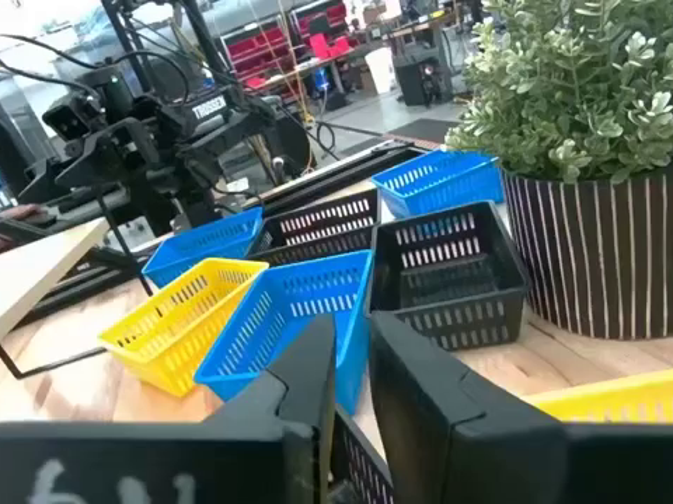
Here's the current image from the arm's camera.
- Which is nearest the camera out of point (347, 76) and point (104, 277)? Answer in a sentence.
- Point (104, 277) is nearer the lens.
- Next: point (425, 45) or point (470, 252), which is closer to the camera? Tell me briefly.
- Point (470, 252), it seems.
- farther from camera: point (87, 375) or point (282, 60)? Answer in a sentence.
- Point (282, 60) sits farther back.
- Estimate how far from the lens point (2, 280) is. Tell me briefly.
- 15.0 in.
